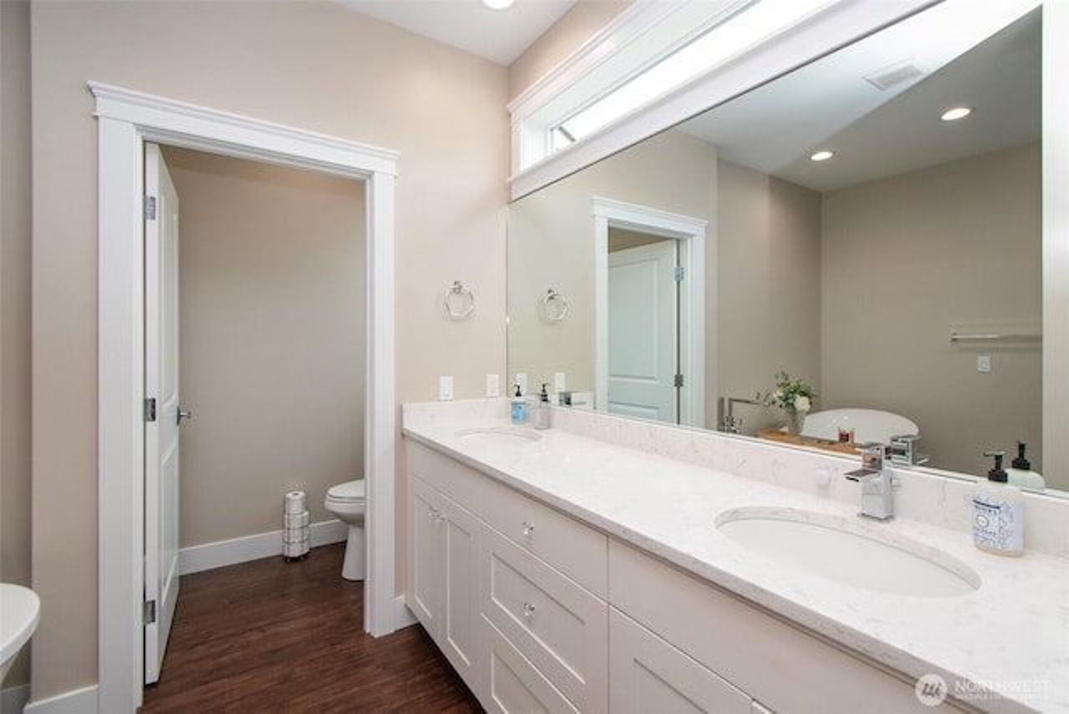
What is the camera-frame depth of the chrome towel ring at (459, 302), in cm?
240.0
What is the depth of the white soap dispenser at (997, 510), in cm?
89.5
